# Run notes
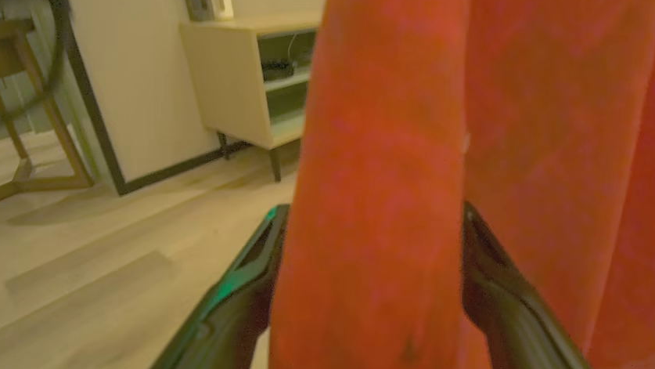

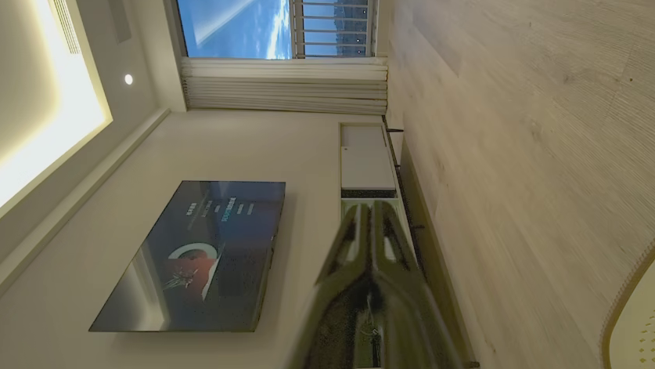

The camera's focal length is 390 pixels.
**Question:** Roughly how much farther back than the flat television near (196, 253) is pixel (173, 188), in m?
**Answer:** 0.77 metres

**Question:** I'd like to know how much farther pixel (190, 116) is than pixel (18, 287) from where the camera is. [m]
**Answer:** 1.90 metres

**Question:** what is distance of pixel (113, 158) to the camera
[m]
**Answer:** 3.53 metres

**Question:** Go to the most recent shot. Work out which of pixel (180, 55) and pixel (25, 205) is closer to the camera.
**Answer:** pixel (25, 205)

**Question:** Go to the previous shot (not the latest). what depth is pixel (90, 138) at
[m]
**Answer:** 1.35 metres

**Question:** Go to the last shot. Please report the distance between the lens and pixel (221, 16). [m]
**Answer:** 4.22 metres

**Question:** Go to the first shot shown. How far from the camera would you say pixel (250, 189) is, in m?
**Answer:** 1.36 metres

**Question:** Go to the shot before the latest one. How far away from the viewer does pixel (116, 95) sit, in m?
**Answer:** 1.29 metres

